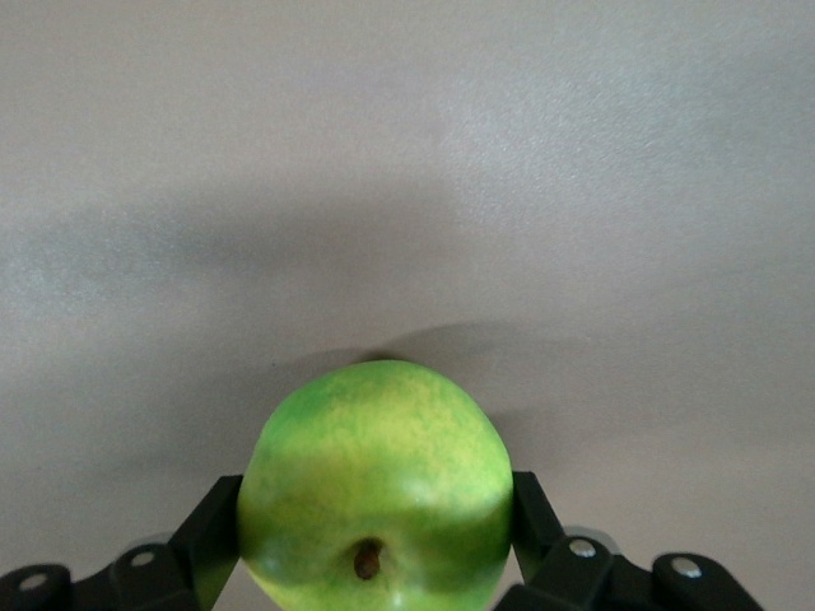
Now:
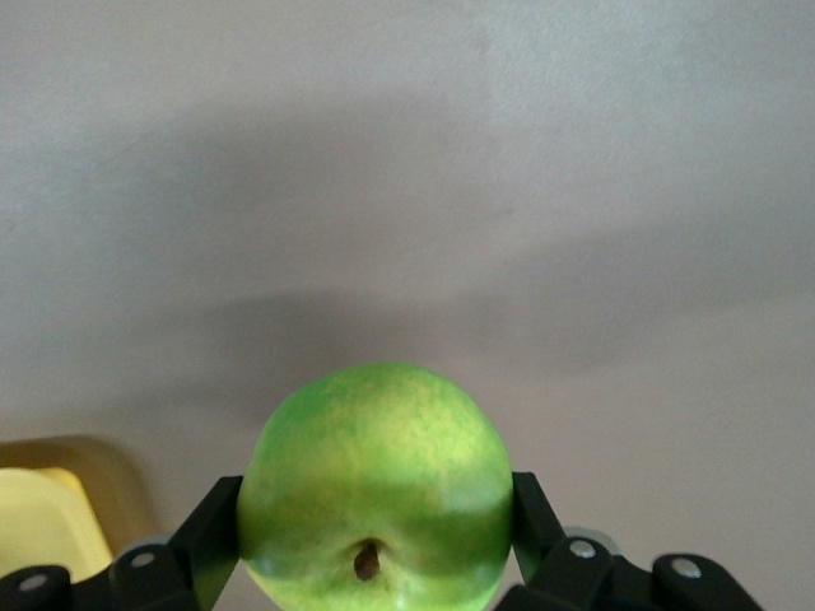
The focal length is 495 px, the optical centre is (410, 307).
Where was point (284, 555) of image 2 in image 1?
moved
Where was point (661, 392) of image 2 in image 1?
hidden
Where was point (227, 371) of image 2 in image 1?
hidden
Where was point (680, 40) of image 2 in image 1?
[703, 115]
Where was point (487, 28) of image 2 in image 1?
[439, 111]
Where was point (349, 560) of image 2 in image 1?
moved
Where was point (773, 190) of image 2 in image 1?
out of view
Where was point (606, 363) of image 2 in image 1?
[641, 544]
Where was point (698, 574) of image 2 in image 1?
on the gripper
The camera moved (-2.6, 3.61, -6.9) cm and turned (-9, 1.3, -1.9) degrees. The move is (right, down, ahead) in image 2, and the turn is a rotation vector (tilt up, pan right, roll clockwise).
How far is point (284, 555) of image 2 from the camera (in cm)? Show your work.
In image 1: it moved, so can't triangulate
Depth by eye ≈ 12.1 cm
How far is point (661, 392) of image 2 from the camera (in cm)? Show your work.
In image 1: hidden, so can't triangulate
Depth by eye ≈ 29.7 cm
